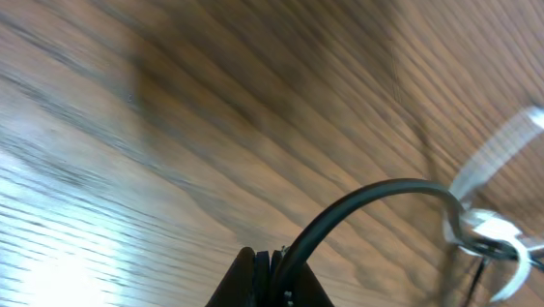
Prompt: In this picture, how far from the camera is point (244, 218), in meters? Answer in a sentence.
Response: The range from the camera to point (244, 218) is 0.145m.

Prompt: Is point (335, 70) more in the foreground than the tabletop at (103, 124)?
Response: No

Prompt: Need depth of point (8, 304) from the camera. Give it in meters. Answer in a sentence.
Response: The distance between the lens and point (8, 304) is 0.118m.

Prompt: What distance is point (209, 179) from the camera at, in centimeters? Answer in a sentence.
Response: In this image, the depth of point (209, 179) is roughly 13.2cm.

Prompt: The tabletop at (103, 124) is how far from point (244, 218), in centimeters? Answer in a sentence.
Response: The distance of point (244, 218) from the tabletop at (103, 124) is about 7.1cm.

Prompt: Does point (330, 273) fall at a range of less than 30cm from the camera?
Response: Yes

